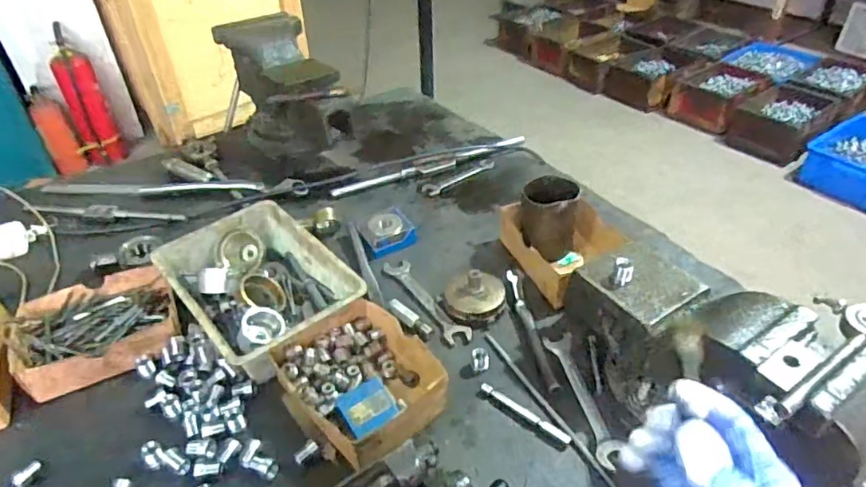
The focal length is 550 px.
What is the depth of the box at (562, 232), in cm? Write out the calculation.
Opposite edges: (525, 185), (592, 260)
Real size across the view ≈ 13.5 cm
Apparent size = √((592 - 525)² + (260 - 185)²) = 101 px
Distance from the camera = focal length × real size / apparent size = 550 × 13.5 / 101 = 73.5 cm
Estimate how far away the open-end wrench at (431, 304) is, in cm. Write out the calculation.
Opposite edges: (394, 265), (467, 342)
Real size across the view ≈ 13.8 cm
Apparent size = √((467 - 394)² + (342 - 265)²) = 106 px
Distance from the camera = focal length × real size / apparent size = 550 × 13.8 / 106 = 71.6 cm
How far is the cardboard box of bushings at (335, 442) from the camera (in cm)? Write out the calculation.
Opposite edges: (299, 426), (422, 340)
Real size across the view ≈ 16.2 cm
Apparent size = √((422 - 299)² + (426 - 340)²) = 150 px
Distance from the camera = focal length × real size / apparent size = 550 × 16.2 / 150 = 59.4 cm
